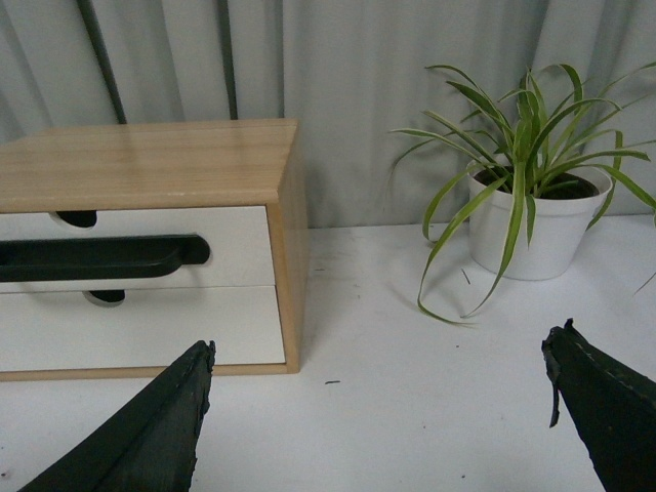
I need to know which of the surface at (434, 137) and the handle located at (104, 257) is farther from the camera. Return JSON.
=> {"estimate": "surface at (434, 137)"}
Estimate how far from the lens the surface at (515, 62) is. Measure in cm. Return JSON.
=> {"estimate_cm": 58.6}
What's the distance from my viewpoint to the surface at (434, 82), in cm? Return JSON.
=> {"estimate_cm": 59.2}
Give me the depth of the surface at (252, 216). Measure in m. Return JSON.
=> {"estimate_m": 0.337}
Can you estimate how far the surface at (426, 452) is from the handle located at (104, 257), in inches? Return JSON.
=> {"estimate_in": 12.8}
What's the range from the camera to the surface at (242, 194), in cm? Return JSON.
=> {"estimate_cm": 32.8}
